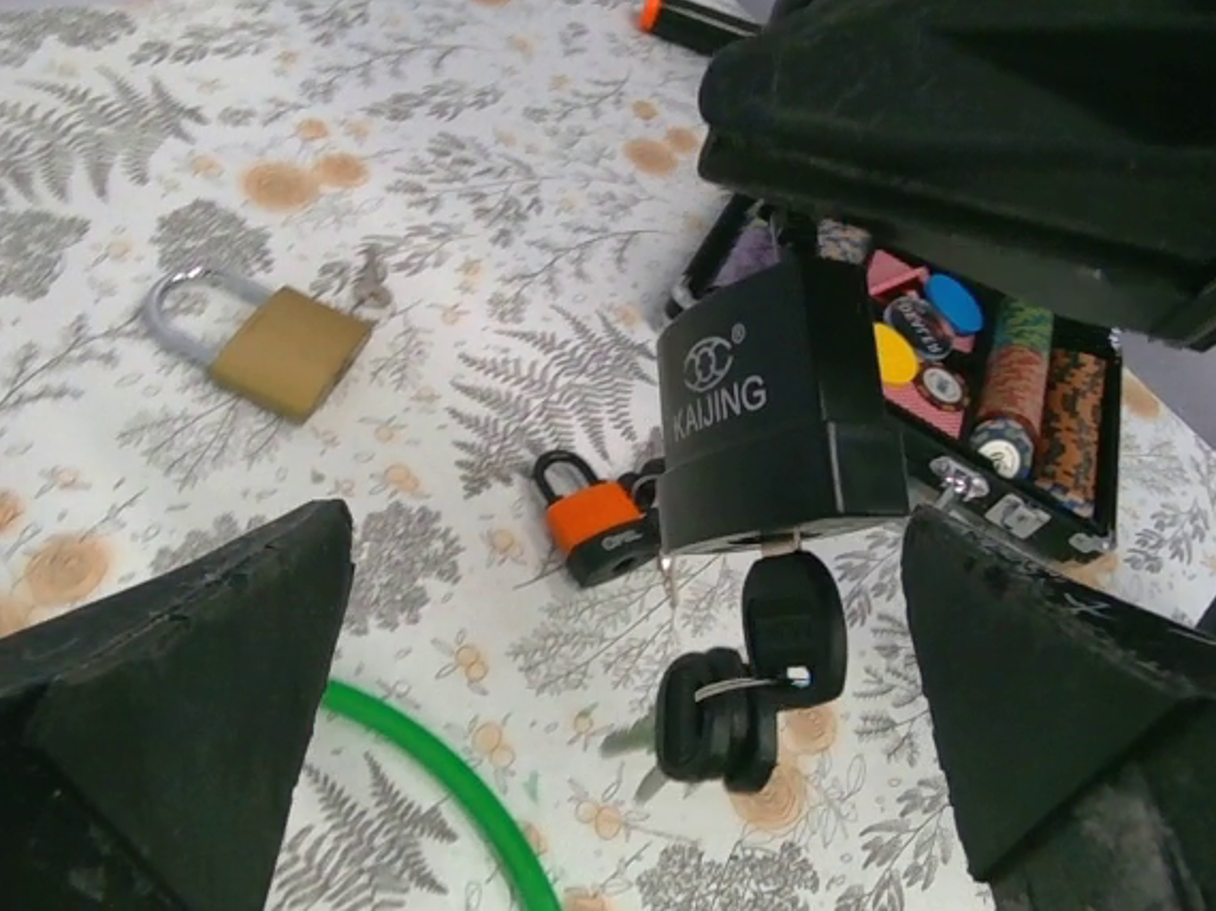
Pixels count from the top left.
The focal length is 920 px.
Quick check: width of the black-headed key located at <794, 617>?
~17 millimetres
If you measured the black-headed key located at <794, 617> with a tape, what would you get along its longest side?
~26 millimetres
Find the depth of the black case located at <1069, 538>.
~533 millimetres
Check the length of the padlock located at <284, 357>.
~104 millimetres
